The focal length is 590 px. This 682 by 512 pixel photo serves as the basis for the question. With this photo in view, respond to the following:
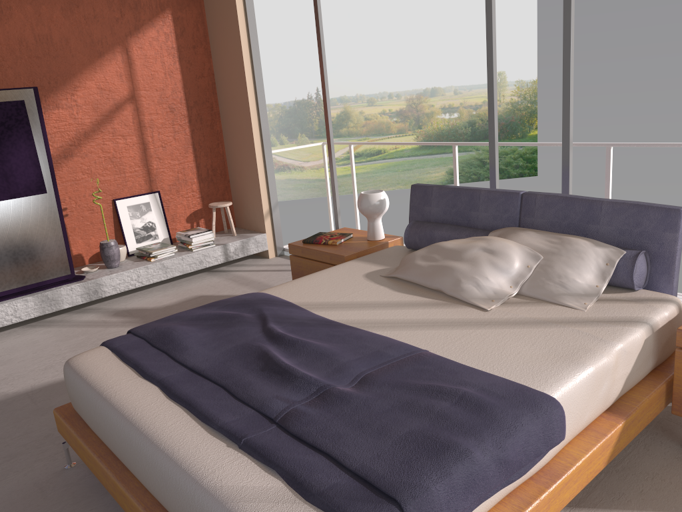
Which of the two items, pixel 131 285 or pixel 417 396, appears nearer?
pixel 417 396

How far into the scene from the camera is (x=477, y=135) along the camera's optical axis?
22.6 metres

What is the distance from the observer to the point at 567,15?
334 cm

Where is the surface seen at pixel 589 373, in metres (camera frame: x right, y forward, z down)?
(0.89, 2.13, 0.42)

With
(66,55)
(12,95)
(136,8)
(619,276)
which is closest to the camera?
(619,276)

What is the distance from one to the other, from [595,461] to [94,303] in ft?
14.5

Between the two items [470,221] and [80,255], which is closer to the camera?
[470,221]

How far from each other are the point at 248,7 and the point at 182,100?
1111 millimetres

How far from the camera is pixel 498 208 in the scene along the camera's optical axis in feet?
11.3

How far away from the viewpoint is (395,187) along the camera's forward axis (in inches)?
907

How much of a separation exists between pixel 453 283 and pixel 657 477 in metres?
1.17

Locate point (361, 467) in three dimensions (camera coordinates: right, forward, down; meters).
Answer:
(0.06, 1.64, 0.59)

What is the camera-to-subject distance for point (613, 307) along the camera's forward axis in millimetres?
2605

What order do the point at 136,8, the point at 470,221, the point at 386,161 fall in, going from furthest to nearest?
1. the point at 386,161
2. the point at 136,8
3. the point at 470,221

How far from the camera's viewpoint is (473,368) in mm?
2191

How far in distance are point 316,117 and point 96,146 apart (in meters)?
17.4

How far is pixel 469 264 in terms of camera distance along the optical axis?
2.96m

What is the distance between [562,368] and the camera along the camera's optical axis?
2.13 meters

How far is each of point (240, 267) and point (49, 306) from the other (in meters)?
1.80

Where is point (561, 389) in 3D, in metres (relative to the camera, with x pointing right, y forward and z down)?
(0.76, 2.03, 0.46)

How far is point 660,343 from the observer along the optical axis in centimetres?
252

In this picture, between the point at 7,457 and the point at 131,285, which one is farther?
the point at 131,285

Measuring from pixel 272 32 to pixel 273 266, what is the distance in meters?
17.7
